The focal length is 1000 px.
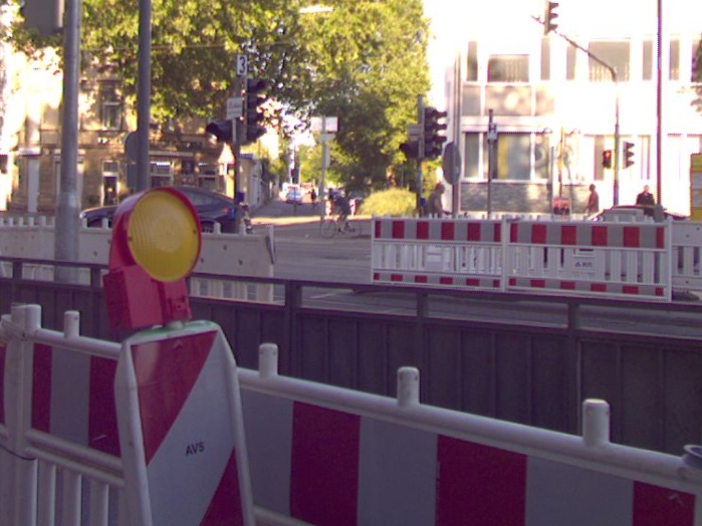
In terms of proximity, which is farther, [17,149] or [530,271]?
[17,149]

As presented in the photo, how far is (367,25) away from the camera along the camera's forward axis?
155 feet

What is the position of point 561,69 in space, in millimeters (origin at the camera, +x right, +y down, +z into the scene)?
(8048, -7267, 39051)

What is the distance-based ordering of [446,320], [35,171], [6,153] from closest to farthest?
1. [446,320]
2. [35,171]
3. [6,153]

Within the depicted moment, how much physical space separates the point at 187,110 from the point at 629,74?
17.9 metres

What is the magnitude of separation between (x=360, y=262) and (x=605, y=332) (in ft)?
39.2

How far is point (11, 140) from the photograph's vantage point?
59.0m

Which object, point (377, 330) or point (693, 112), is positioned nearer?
point (377, 330)

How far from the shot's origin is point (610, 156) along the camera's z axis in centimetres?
3196

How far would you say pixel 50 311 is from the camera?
5.85 m

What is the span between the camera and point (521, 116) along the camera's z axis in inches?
1548

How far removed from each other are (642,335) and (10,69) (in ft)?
185

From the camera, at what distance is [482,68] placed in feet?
129

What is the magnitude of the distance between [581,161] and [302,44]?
13.2m

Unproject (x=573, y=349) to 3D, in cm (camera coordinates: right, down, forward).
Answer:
(212, 80, 1002)

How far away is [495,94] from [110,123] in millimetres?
23632

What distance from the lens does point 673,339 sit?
10.9 metres

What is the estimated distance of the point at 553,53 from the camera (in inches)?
1537

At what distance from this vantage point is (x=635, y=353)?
388 inches

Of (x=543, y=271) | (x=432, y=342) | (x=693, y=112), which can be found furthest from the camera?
(x=693, y=112)

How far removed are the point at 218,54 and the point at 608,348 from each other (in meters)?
35.0

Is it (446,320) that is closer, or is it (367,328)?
(367,328)

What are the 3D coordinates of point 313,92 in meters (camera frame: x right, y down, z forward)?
(-2.04, -8.82, 52.95)
